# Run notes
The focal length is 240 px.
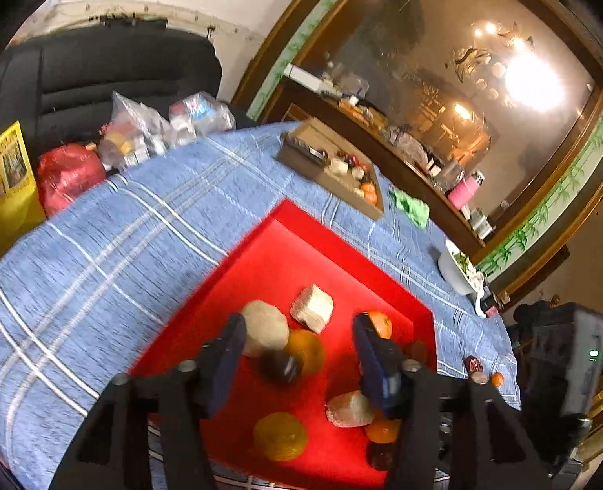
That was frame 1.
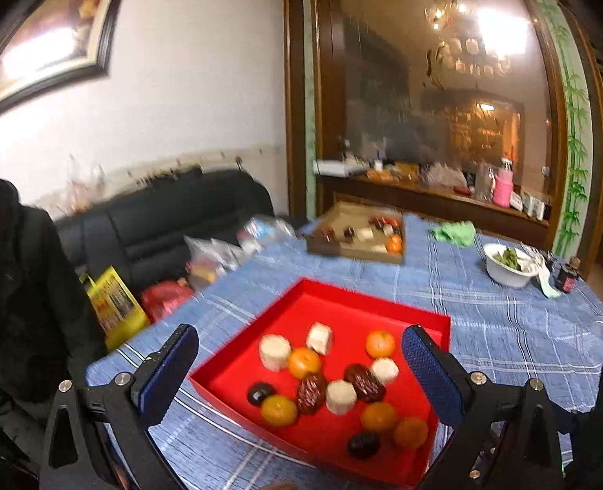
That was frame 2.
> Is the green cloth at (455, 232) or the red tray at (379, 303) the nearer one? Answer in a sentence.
Of the two, the green cloth at (455, 232) and the red tray at (379, 303), the one nearest the camera is the red tray.
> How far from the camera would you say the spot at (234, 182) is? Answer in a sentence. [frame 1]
The distance from the camera to the spot at (234, 182) is 27.2 centimetres.
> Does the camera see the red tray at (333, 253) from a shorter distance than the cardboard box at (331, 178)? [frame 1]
Yes.
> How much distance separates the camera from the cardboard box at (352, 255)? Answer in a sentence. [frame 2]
Measured from the camera, the cardboard box at (352, 255) is 46.8 centimetres away.
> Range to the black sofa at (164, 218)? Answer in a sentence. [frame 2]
The black sofa at (164, 218) lies at roughly 98.4 centimetres from the camera.
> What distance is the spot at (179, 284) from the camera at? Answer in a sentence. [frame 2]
The spot at (179, 284) has a depth from the camera of 77.2 centimetres.
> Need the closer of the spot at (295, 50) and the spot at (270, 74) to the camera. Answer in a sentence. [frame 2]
Comparing how far the spot at (295, 50) and the spot at (270, 74) are from the camera, the nearer is the spot at (295, 50).
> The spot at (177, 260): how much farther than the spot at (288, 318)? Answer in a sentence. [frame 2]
Taking the spot at (288, 318) as the reference, the spot at (177, 260) is farther away by 64.9 centimetres.
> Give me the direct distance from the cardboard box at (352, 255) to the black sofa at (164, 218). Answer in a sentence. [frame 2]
distance from the cardboard box at (352, 255) to the black sofa at (164, 218) is roughly 90.9 centimetres
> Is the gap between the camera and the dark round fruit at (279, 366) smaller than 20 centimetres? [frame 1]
Yes.
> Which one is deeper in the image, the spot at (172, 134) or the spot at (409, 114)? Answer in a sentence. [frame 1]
Comparing the spot at (409, 114) with the spot at (172, 134), the object at greater depth is the spot at (409, 114).
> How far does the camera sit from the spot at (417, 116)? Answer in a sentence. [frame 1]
The distance from the camera to the spot at (417, 116) comes out to 91.2 centimetres.
